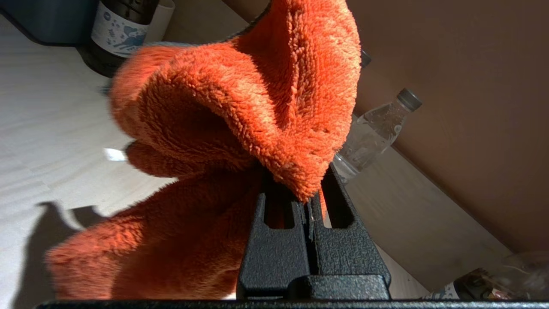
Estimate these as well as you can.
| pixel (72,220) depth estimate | 8.2 inches |
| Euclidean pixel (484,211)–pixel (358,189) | 7.9 inches |
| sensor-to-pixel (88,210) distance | 8.7 inches |
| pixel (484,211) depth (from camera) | 16.6 inches |
